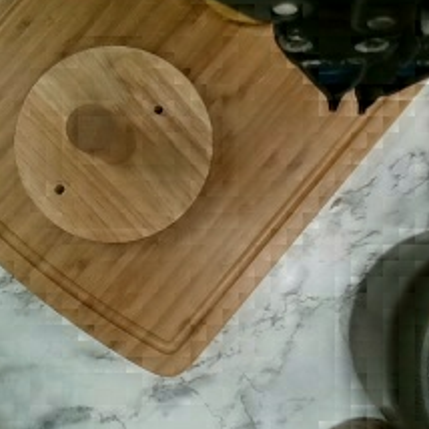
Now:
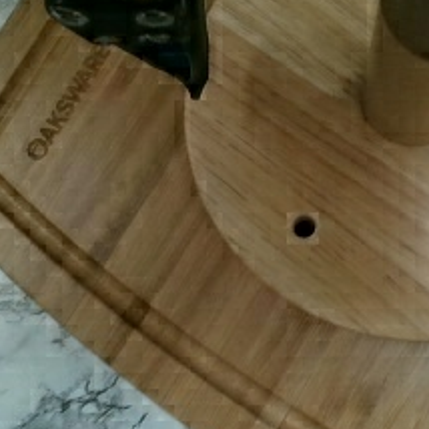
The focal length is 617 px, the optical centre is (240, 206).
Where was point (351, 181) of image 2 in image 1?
[82, 173]
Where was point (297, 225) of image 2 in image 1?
[57, 188]
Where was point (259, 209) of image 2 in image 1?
[41, 179]
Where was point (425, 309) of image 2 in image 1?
[102, 230]
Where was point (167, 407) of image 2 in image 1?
out of view
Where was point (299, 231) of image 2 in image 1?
[57, 191]
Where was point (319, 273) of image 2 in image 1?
[62, 210]
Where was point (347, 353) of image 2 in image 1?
[77, 245]
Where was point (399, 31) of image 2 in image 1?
[69, 136]
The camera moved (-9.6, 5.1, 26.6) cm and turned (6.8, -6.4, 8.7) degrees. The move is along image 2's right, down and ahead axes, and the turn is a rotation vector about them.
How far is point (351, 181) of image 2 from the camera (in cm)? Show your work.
In image 1: (82, 173)
Lens distortion: small
Corrected for the turn = (82, 173) rotated by (-6.8, 6.4, -8.7) degrees = (156, 265)
Parallax in x = 156 − 351 = -195 px
Pixels from centre = 156 − 240 = -84 px
Depth = (focal length × move right − pixels from centre × move ahead) / parallax = (617 × (-9.6) − (-84) × 26.6) / (-195) = (-5923.2 − (-2234.4)) / (-195) = -3688.8 / (-195) = 18.9 cm
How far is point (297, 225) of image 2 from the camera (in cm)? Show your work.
In image 1: (57, 188)
Lens distortion: small
Corrected for the turn = (57, 188) rotated by (-6.8, 6.4, -8.7) degrees = (134, 283)
Parallax in x = 134 − 297 = -163 px
Pixels from centre = 134 − 240 = -106 px
Depth = (focal length × move right − pixels from centre × move ahead) / parallax = (617 × (-9.6) − (-106) × 26.6) / (-163) = (-5923.2 − (-2819.6)) / (-163) = -3103.6 / (-163) = 19.0 cm
